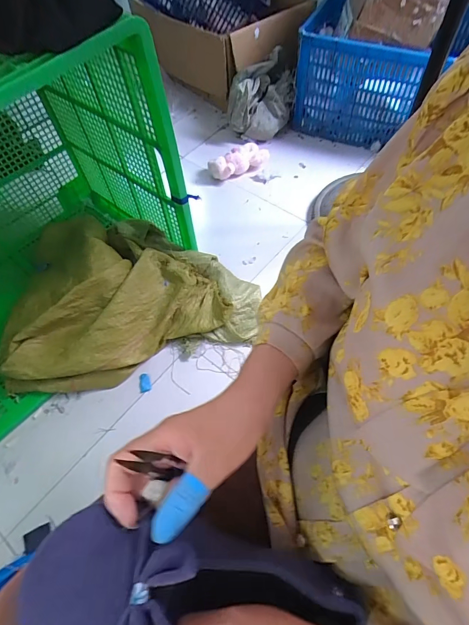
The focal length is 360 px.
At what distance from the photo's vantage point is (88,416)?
940 millimetres

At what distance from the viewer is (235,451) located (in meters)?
0.267

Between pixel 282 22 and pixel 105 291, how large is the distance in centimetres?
130.4

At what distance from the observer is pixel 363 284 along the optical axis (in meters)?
0.333

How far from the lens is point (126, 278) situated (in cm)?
100.3

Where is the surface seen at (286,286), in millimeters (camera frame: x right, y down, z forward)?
(53, -27, 365)

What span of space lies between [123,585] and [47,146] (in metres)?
1.256

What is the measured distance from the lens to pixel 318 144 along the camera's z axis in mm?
1506

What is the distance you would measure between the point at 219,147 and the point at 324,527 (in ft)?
4.872

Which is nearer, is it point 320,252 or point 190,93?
point 320,252

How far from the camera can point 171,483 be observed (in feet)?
0.892

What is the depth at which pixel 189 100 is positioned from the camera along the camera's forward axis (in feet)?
5.525

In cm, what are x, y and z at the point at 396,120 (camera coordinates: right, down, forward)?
(61.1, -72.6, 135.4)

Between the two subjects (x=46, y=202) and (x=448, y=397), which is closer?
(x=448, y=397)

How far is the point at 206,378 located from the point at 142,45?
2.438 feet

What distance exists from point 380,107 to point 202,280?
0.954m

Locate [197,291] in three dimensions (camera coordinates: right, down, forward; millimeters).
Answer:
(-110, -62, 1055)

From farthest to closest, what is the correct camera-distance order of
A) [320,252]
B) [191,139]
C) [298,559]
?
[191,139] → [320,252] → [298,559]

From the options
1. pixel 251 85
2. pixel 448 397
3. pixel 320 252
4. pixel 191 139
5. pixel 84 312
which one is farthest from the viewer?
pixel 191 139

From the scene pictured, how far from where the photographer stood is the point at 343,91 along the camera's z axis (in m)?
1.364

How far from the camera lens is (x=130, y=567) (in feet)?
0.774

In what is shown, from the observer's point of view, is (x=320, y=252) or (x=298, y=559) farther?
(x=320, y=252)

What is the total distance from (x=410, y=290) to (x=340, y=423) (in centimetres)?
12.9
